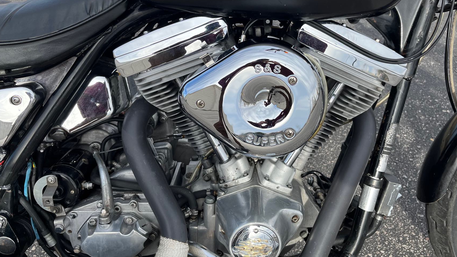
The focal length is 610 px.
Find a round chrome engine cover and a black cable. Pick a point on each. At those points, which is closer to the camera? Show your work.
Round chrome engine cover: pixel (258, 99), depth: about 95.4 cm
Black cable: pixel (34, 216), depth: about 112.0 cm
Comparison: 95.4 < 112.0
Closer: round chrome engine cover
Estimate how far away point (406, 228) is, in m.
1.442
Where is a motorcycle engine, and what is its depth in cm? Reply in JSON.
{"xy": [254, 119], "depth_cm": 95.0}
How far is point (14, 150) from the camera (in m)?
1.048
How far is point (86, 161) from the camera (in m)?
1.141
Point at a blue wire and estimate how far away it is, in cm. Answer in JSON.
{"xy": [26, 194], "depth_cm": 111.7}
